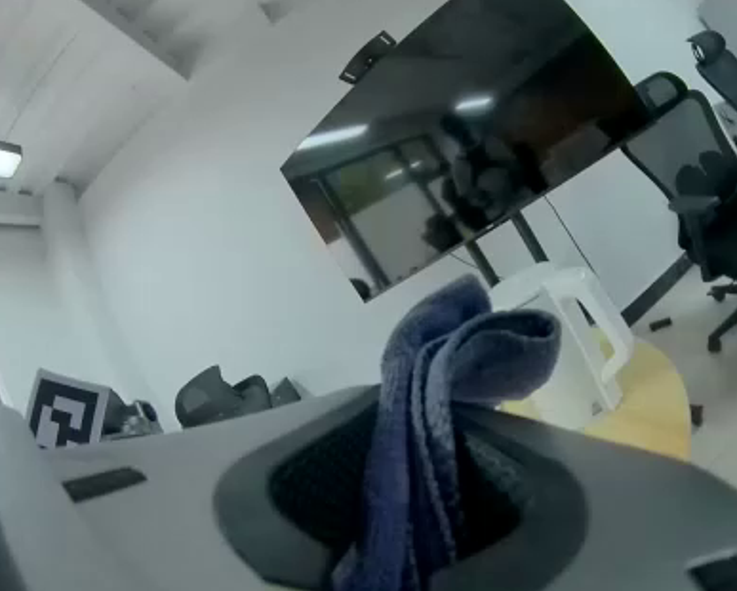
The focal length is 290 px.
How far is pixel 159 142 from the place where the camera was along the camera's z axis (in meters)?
1.538

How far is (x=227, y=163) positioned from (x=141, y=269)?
92.9cm

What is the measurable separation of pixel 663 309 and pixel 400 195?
159.7cm

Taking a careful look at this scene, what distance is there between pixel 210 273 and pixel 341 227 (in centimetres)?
93.9

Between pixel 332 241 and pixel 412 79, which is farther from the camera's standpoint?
pixel 332 241

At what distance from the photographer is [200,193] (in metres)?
1.532

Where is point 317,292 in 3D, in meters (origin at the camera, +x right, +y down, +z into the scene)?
(-0.268, -0.012, 1.497)

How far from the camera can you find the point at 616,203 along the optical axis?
46.16 inches

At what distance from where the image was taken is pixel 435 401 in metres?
0.089

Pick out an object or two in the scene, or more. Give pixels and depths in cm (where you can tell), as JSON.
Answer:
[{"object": "kettle", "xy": [576, 321], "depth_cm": 33.6}, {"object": "dark blue cloth", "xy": [427, 487]}]

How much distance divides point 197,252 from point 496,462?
6.125 feet

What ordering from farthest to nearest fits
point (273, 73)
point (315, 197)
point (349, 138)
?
point (273, 73) > point (315, 197) > point (349, 138)

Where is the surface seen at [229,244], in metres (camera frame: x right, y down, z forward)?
(-0.790, -0.265, 1.543)

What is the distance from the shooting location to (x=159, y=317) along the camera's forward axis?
1.684 meters

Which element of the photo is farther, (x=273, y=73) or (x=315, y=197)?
(x=273, y=73)

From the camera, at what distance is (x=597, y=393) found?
0.340 metres

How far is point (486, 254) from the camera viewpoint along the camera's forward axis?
4.412ft

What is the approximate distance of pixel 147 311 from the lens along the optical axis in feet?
5.566
